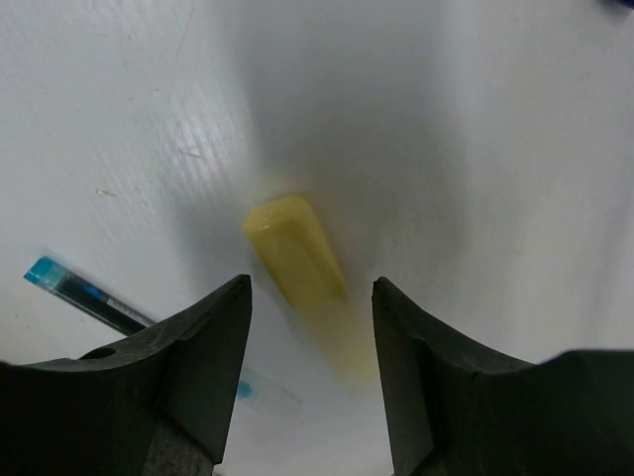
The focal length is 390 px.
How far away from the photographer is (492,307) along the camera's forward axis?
6.55 inches

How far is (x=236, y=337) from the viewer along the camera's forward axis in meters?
0.123

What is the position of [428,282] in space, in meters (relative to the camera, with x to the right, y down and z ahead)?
(0.041, 0.019, 0.157)

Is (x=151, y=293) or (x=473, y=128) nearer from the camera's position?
(x=473, y=128)

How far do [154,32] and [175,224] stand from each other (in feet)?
0.208

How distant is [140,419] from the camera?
0.062 metres

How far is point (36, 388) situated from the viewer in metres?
0.044

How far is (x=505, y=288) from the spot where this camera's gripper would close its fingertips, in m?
0.081

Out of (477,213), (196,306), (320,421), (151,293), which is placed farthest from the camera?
(320,421)

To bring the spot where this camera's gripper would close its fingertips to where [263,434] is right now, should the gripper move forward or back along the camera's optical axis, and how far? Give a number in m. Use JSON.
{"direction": "forward", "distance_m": 0.085}

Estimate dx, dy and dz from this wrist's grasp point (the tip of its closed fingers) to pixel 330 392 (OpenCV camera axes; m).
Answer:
(0.008, 0.064, 0.056)

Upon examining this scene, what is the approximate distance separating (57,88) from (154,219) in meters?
0.049

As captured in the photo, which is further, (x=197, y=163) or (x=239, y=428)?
(x=239, y=428)

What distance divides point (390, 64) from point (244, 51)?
4.0 cm

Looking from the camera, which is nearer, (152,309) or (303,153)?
(303,153)

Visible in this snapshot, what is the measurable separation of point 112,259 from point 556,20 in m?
0.165

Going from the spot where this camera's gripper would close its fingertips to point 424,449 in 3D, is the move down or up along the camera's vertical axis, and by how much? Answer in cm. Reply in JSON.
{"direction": "down", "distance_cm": 2.0}

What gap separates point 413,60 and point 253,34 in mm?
44

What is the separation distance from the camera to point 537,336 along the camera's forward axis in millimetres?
178

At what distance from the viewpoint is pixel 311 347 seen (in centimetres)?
18.3

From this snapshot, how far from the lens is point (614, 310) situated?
0.550ft

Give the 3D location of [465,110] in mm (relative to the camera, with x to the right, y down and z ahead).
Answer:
(41, -37, 115)

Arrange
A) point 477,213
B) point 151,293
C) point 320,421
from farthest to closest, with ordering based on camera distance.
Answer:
point 320,421 → point 151,293 → point 477,213

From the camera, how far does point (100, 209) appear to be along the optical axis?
0.137 metres

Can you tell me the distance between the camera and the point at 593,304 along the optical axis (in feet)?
0.542

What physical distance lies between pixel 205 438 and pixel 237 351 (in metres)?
0.034

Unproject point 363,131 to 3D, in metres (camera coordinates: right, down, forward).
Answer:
(0.011, -0.032, 0.119)
